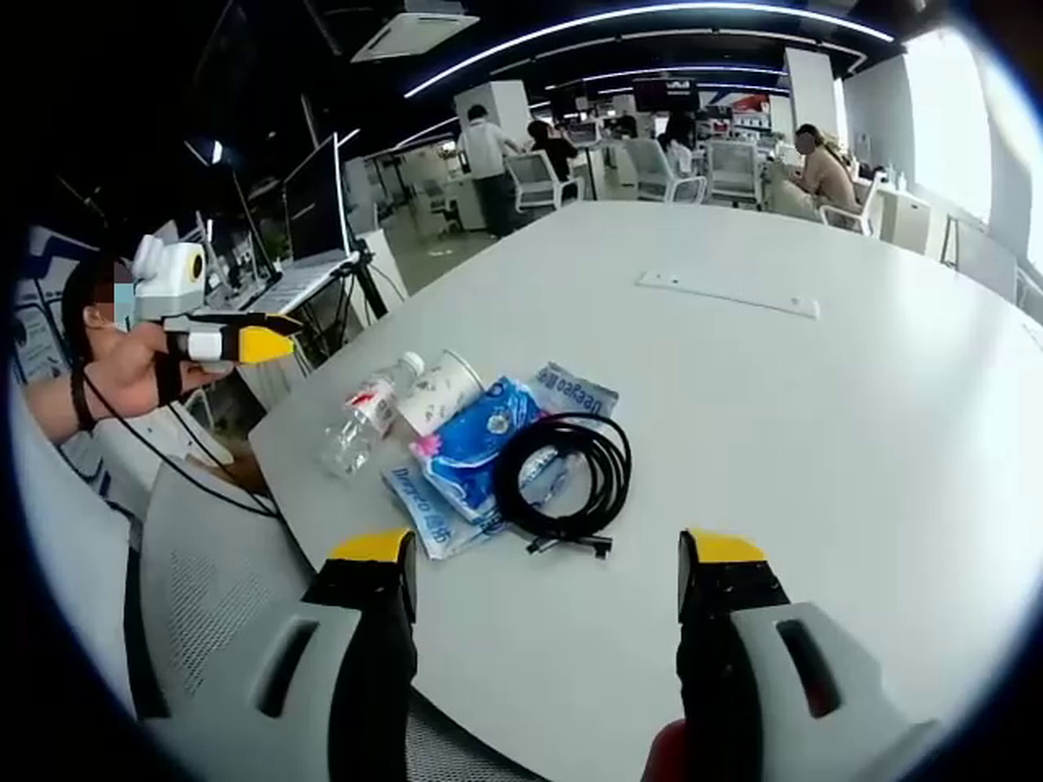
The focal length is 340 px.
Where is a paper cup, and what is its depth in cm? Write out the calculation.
Pixel: (450, 383)
Edge pixels: (411, 424), (468, 367)
Size in pixels = √((468 − 411)² + (424 − 367)²) = 81 px
True size ≈ 8.0 cm
Depth = focal length × true size / size in pixels = 340 × 8.0 / 81 = 33.6 cm
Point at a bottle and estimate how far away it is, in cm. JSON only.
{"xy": [352, 439], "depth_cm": 32.6}
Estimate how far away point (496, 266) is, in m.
0.716
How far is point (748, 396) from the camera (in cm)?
29.7
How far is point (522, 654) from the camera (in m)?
0.173
